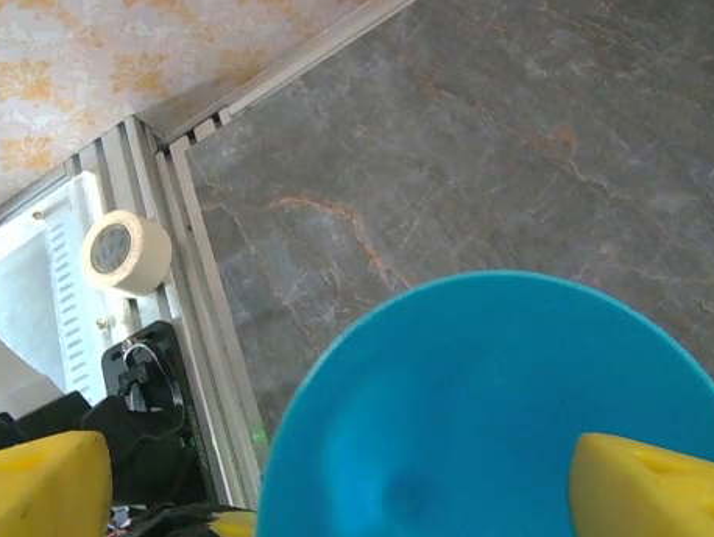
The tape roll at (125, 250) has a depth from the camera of 19.2 in.
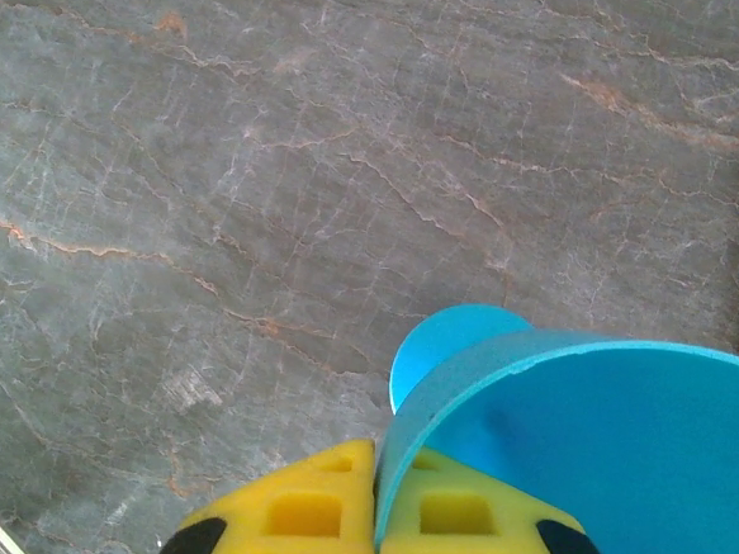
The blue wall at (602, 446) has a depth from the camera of 4.5 in.
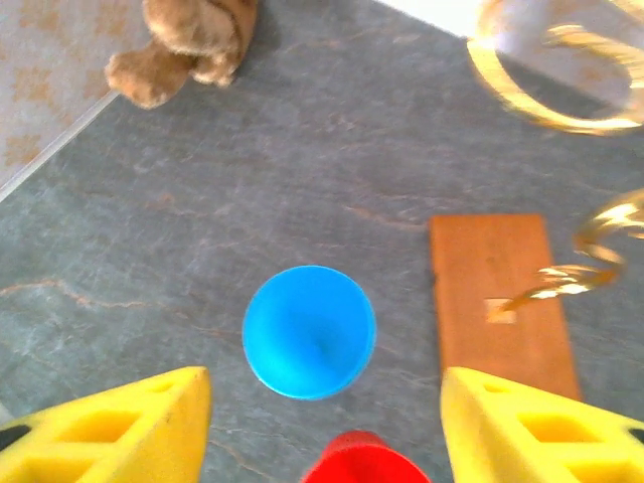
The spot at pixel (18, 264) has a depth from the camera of 18.0 in.
